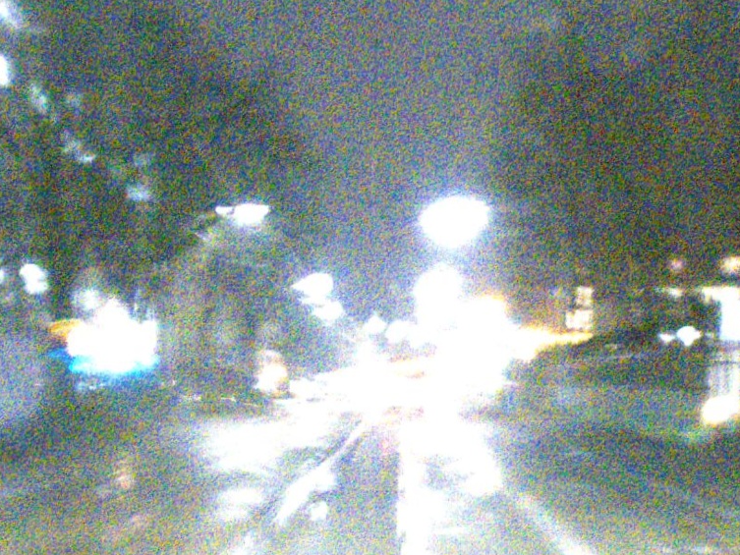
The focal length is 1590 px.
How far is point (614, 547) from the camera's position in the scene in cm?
1457

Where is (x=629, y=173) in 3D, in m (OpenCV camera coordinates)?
(8.91, -3.42, 54.35)

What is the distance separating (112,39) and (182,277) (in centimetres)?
2380

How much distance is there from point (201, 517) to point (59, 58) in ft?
87.2

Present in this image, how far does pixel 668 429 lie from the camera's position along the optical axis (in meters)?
38.6

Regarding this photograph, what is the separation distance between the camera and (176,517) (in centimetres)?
1822

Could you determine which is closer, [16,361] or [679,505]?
[679,505]

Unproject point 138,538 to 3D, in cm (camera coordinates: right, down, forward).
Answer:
(-233, 250, 1596)

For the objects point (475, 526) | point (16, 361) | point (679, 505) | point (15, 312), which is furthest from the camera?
point (15, 312)

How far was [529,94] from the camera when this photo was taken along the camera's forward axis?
54098 mm

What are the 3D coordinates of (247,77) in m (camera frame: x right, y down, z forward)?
(-3.39, -5.29, 44.81)

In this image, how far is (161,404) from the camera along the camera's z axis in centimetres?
6119

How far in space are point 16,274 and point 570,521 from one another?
2522 cm

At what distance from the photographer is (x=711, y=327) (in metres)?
39.0

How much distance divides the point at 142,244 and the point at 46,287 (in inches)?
472

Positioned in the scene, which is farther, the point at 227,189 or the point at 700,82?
the point at 700,82

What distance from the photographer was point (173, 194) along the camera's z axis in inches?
2130

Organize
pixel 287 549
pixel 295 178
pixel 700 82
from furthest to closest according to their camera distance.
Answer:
1. pixel 295 178
2. pixel 700 82
3. pixel 287 549

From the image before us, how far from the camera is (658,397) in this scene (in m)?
41.5

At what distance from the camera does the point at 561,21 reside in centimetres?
2096

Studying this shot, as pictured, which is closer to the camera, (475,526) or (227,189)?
(475,526)

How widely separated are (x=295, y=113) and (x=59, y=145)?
6.68 meters

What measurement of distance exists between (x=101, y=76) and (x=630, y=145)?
55.7 ft
